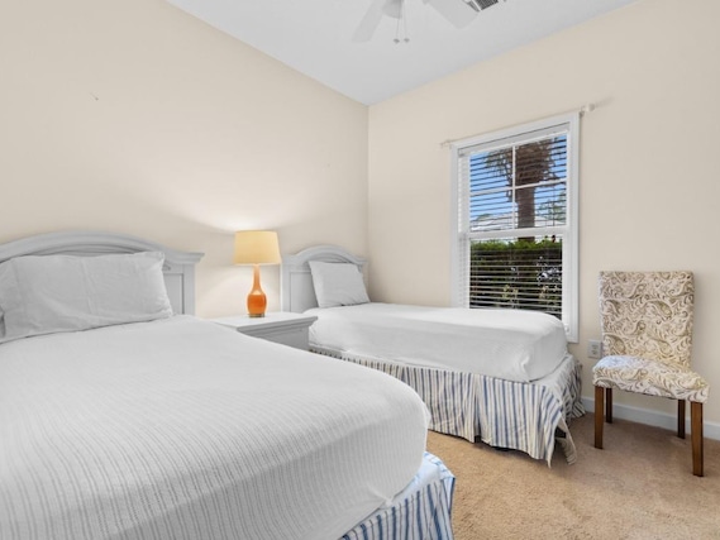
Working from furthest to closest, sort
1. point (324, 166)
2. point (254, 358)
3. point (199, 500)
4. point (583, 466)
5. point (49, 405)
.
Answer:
point (324, 166), point (583, 466), point (254, 358), point (49, 405), point (199, 500)

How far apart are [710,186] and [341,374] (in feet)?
8.42

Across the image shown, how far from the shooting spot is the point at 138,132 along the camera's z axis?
2351 mm

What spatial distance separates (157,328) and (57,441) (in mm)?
1162

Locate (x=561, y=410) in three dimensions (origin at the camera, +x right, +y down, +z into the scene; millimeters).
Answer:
(1049, 732, 1931)

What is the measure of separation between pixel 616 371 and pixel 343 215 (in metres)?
2.60

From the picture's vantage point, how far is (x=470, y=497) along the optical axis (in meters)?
1.67

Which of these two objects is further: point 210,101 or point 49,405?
point 210,101

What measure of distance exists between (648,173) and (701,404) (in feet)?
4.72

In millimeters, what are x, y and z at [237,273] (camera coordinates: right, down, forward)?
(-956, 30, 2904)

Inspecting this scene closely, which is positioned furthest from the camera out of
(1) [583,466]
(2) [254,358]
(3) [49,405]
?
(1) [583,466]

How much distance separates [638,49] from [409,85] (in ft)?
5.88

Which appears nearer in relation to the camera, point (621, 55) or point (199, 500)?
point (199, 500)

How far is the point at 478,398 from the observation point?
215cm

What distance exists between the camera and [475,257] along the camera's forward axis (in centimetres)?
332

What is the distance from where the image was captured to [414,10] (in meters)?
2.54

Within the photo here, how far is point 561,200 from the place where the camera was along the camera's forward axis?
2.83 metres

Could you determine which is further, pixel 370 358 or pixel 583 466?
pixel 370 358

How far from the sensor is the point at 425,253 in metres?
3.57

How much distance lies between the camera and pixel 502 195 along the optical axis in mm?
3146

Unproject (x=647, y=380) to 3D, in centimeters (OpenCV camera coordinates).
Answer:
(150, 57, 193)

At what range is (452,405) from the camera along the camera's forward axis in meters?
2.25

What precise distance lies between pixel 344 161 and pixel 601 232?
2.34m
